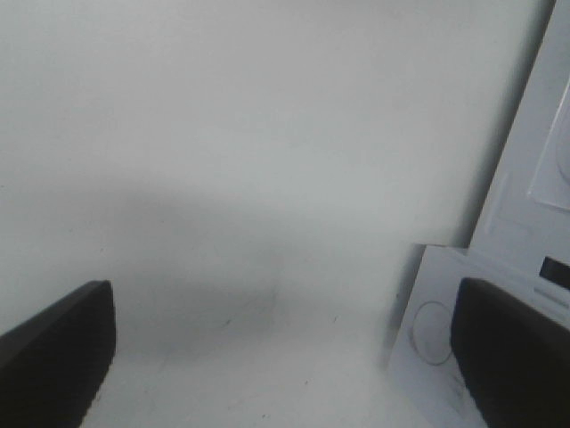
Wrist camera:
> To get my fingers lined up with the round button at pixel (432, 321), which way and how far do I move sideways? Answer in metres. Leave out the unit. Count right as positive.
0.09
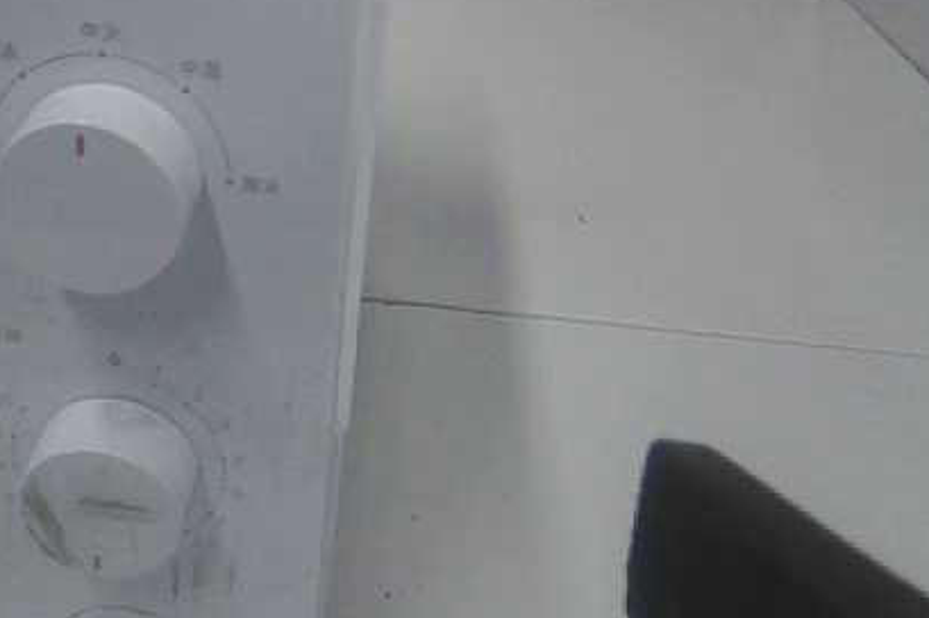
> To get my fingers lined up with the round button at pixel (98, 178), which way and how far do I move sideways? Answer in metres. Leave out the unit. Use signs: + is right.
-0.03
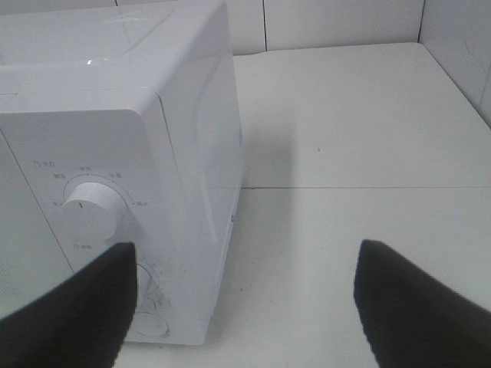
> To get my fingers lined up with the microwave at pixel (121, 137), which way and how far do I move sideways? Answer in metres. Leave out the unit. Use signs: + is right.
-0.07
